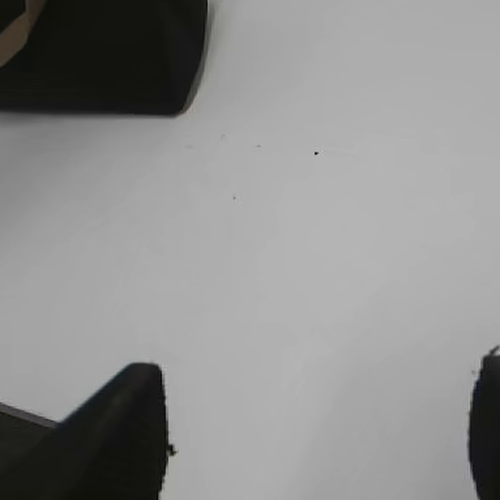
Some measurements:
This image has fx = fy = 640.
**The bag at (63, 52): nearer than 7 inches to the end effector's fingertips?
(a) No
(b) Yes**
a

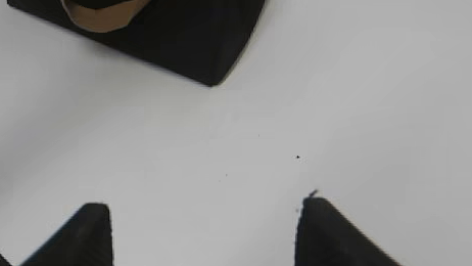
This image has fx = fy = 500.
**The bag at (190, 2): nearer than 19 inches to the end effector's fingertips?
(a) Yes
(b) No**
a

